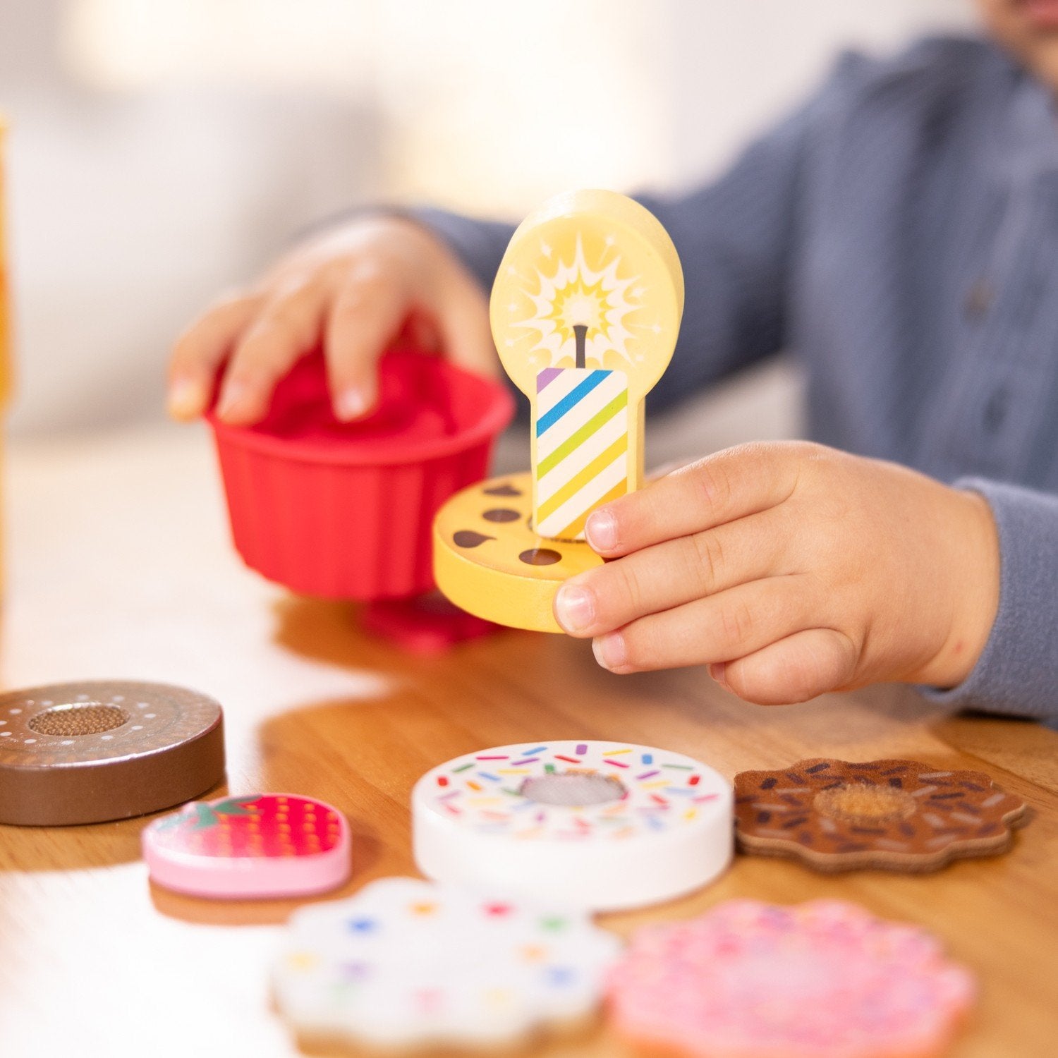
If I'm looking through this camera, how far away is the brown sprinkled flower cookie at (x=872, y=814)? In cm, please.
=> 35.6 cm
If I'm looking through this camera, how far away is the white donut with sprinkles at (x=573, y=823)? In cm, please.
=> 33.7 cm
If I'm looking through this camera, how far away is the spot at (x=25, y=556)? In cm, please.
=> 54.6 cm
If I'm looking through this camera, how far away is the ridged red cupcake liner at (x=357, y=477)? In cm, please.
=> 43.6 cm
